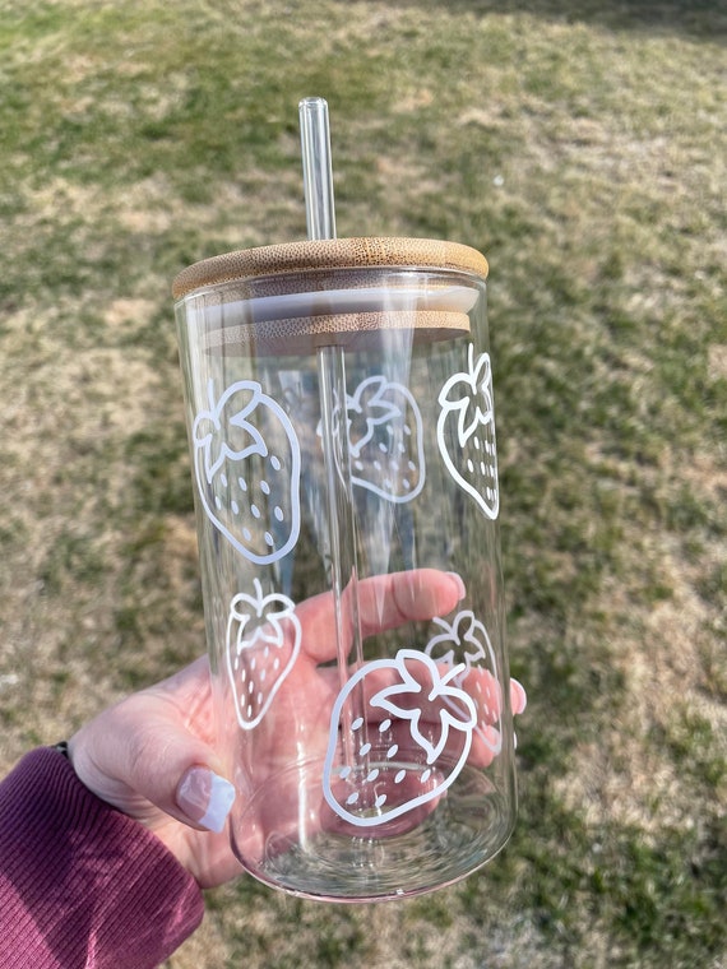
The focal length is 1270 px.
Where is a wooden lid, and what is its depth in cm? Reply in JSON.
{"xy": [328, 260], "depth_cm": 32.1}
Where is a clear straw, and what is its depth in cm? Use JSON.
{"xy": [329, 425], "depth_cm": 36.0}
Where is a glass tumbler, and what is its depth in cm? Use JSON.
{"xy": [352, 560], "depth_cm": 36.4}
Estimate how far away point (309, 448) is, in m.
0.355
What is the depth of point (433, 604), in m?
0.369
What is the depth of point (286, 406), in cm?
35.3
